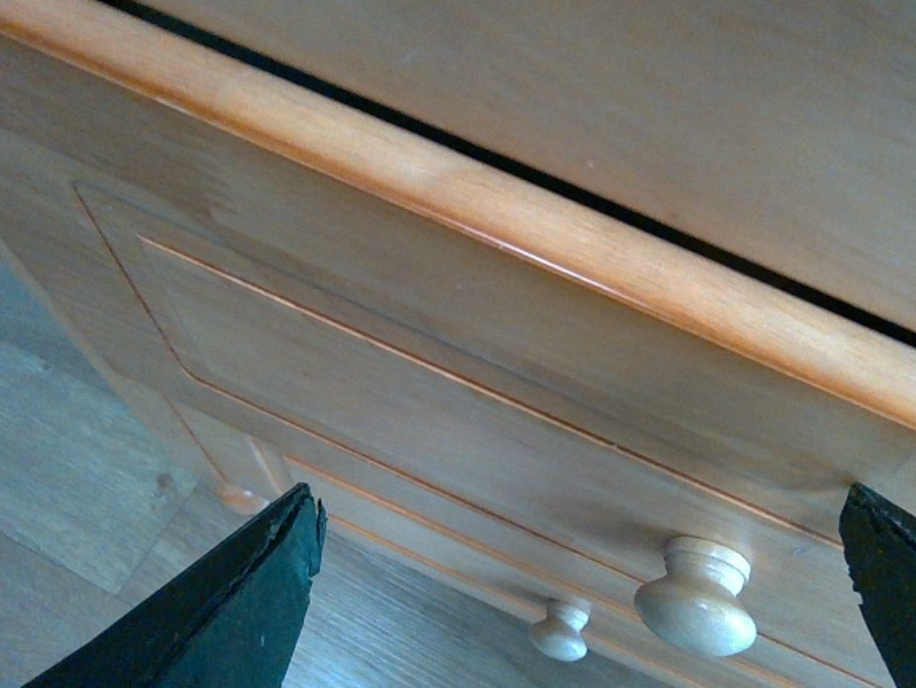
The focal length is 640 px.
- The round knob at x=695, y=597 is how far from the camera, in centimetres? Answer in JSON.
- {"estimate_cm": 12.1}
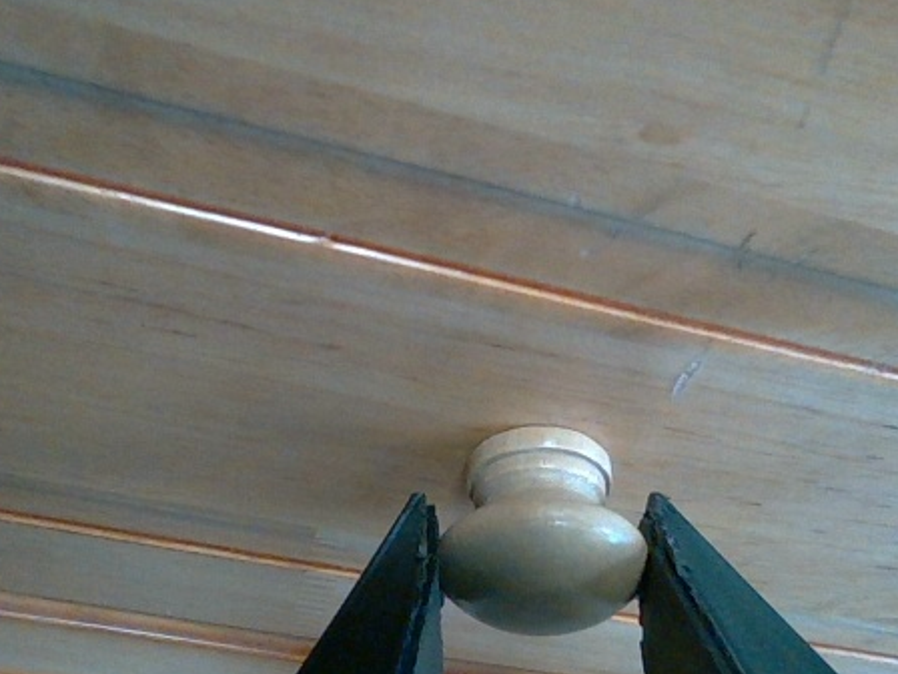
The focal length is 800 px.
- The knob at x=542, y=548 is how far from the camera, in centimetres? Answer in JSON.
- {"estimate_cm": 8.7}
